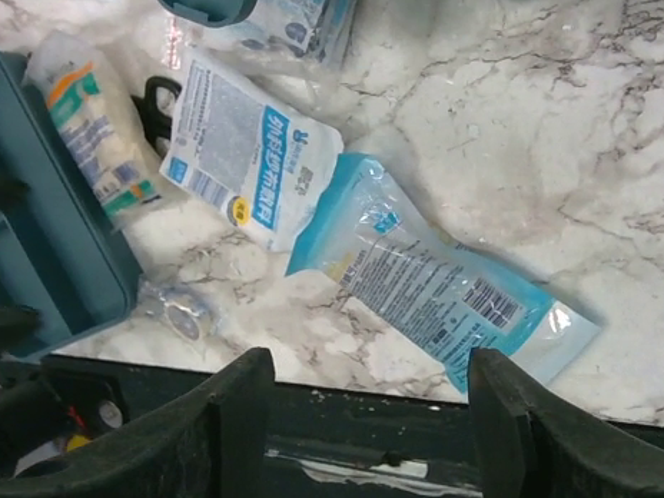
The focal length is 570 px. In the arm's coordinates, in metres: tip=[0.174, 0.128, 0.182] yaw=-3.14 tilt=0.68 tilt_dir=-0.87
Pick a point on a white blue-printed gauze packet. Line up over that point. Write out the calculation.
White blue-printed gauze packet: at (455, 301)
Spot straight below the gripper: (529, 216)
Gap right in the picture ≈ -0.029 m
Gap up in the picture ≈ -0.043 m
Picture right, in the arm's axes = (cos(yaw), sin(yaw)) = (cos(-3.14), sin(-3.14)) = (-1.000, -0.002)
Picture up, in the arm's axes = (-sin(yaw), cos(yaw)) = (0.002, -1.000)
Move = gap right × picture right + gap up × picture up = -0.029 × (-1.000, -0.002) + (-0.043) × (0.002, -1.000) = (0.029, 0.043) m
New position = tip + move = (0.174, 0.128) + (0.029, 0.043) = (0.203, 0.171) m
Length of the move = √(0.029² + 0.043²) = 0.052 m
Lined up to begin with (within 0.02 m)? 0.052 ≥ 0.02, so no
